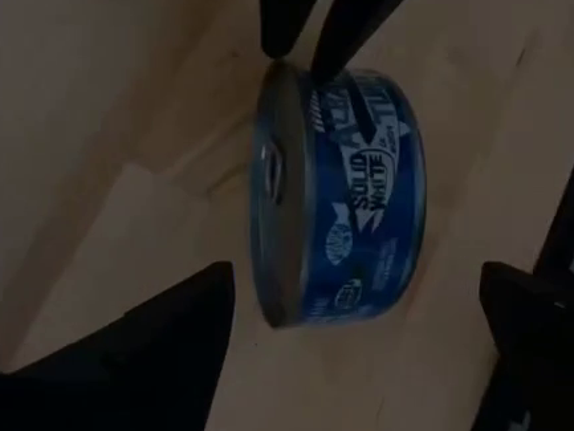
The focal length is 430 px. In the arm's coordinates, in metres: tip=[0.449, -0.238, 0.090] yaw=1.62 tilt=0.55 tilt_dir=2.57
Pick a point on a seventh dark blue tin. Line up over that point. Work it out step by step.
Seventh dark blue tin: at (341, 199)
Where the gripper would land: (363, 278)
Error right in the image: about -0.010 m
Error up in the image: about 0.019 m
Image right, in the arm's axes = (cos(yaw), sin(yaw)) = (cos(1.62), sin(1.62)) = (-0.049, 0.999)
Image up, in the arm's axes = (-sin(yaw), cos(yaw)) = (-0.999, -0.049)
Move = error right * image right + error up * image up = -0.010 * (-0.049, 0.999) + 0.019 * (-0.999, -0.049) = (-0.018, -0.011) m
Target = tip + move = (0.449, -0.238) + (-0.018, -0.011) = (0.431, -0.249) m
Length of the move = sqrt((-0.018)^2 + (-0.011)^2) = 0.021 m
Lined up before the move (within 0.02 m)? 0.021 >= 0.02, so no
